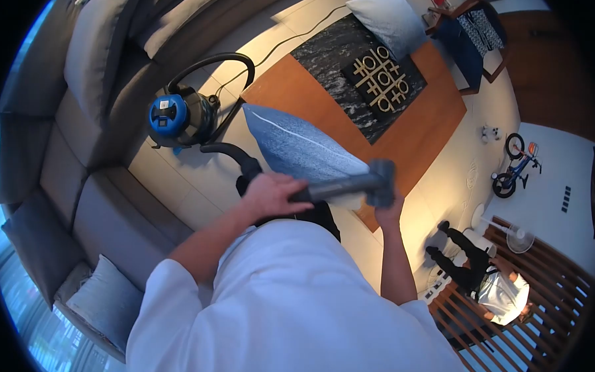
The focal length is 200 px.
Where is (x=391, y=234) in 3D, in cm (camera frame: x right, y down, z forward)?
(22.3, 11.3, 43.7)

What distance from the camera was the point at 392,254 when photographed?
16.44 inches

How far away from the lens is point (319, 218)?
657 mm

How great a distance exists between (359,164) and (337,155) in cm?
6.2

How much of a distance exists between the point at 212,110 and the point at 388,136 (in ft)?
3.25

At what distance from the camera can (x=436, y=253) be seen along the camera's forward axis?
6.017 feet

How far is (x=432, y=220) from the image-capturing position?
180.0 centimetres

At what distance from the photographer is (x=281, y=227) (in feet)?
1.26

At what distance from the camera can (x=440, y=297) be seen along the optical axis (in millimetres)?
1988

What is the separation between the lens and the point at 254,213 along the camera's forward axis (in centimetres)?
41.9

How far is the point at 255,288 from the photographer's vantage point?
0.23m

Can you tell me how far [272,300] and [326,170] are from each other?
1.238ft

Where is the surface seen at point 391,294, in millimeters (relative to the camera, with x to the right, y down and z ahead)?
(209, 239, 370)

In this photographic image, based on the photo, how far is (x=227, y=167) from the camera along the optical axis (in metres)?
1.24

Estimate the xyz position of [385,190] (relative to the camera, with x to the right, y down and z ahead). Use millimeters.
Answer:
(198, 8, 425)

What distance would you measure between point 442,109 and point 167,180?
1.87 meters
